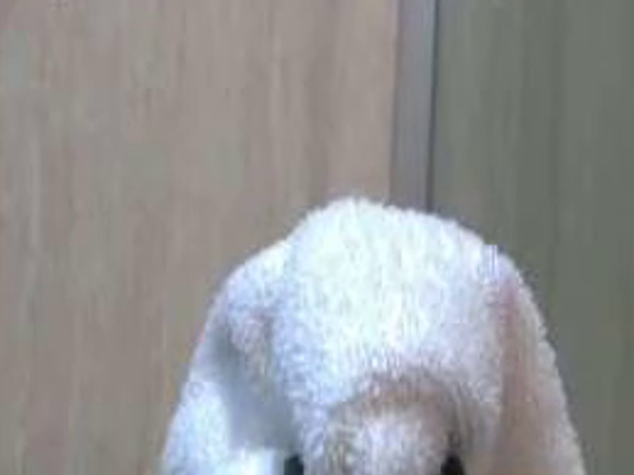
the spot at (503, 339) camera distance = 19.2 centimeters
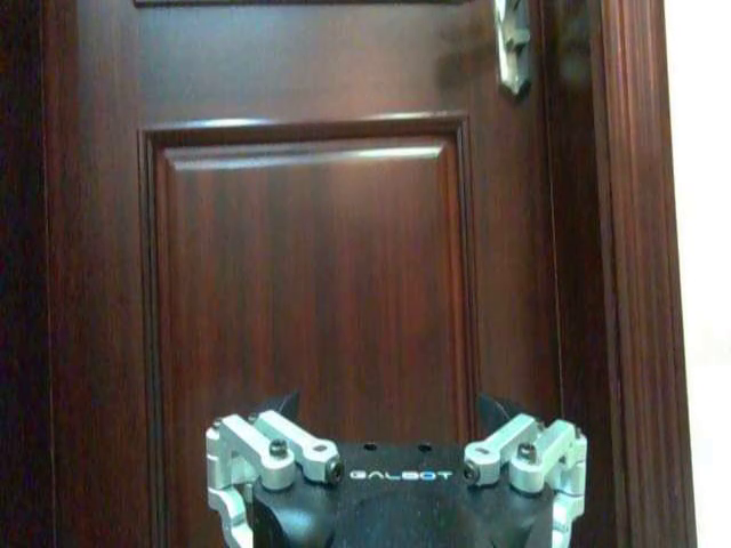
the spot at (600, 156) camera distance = 42.5 centimeters
